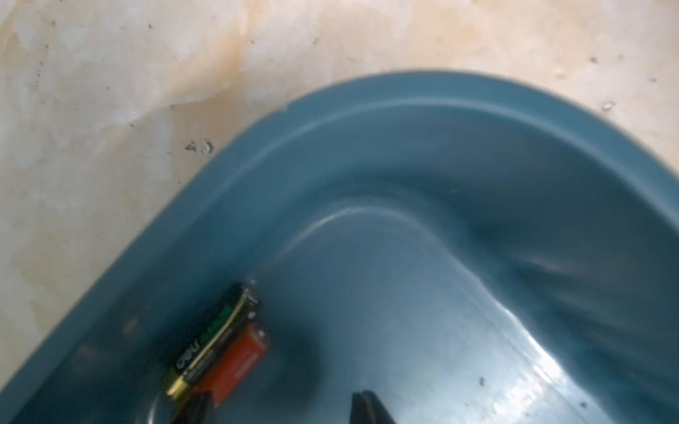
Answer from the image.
(1) Quick one: depth of point (493, 410)?
Options: 4.7 inches | 2.3 inches
Solution: 4.7 inches
(2) Find the distance between point (258, 288) and the camera.
Options: 2.6 inches | 4.6 inches
Solution: 4.6 inches
(3) Please tell me the depth of point (82, 133) as seen from the camera.
Options: 4.8 inches | 2.3 inches | 10.1 inches
Solution: 4.8 inches
(4) Estimate the distance between the camera and point (450, 63).
Options: 0.5 inches | 2.3 inches | 1.1 inches | 4.9 inches
Solution: 4.9 inches
